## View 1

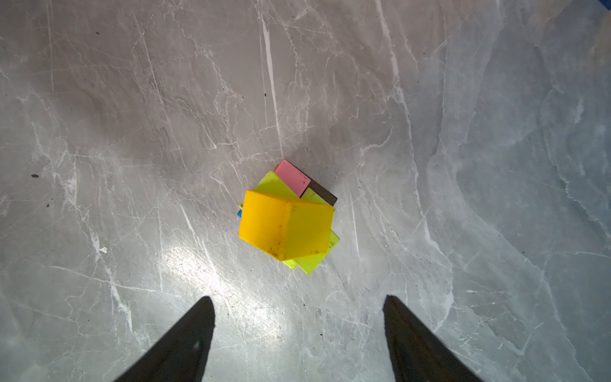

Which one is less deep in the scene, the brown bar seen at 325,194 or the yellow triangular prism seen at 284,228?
the yellow triangular prism
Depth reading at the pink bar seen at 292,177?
about 7.0 inches
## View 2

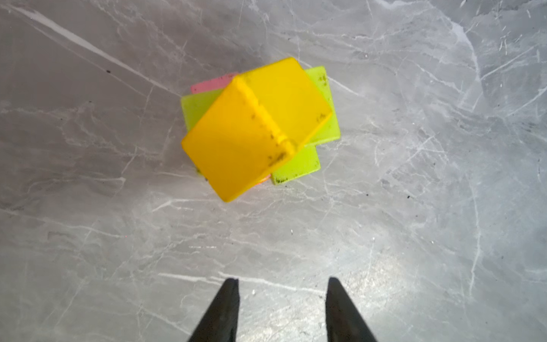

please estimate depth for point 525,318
about 8.8 inches
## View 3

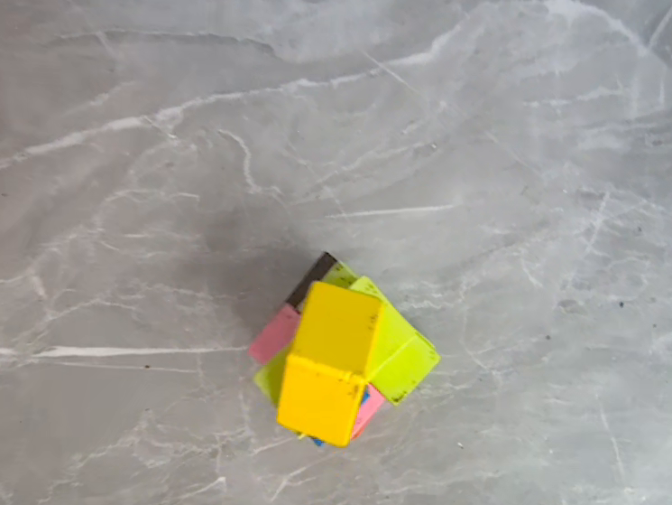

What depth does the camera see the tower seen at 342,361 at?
about 8.8 inches
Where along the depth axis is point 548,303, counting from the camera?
about 13.3 inches
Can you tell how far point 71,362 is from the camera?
about 13.3 inches
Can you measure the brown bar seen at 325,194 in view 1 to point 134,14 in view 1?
about 10.0 inches
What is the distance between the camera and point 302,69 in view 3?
about 13.7 inches
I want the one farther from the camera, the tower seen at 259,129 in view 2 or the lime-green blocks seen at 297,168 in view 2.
the lime-green blocks
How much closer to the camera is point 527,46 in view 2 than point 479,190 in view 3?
5.0 inches
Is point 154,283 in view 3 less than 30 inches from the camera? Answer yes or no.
yes
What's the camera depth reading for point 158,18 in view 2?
about 7.1 inches
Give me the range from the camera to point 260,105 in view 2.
about 2.9 inches
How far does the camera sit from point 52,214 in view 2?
about 7.0 inches
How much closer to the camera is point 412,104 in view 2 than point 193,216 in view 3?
5.4 inches
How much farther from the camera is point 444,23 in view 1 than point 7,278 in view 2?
1.7 inches
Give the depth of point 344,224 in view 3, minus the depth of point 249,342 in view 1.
4.4 inches
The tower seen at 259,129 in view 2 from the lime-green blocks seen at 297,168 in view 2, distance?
about 2.9 inches
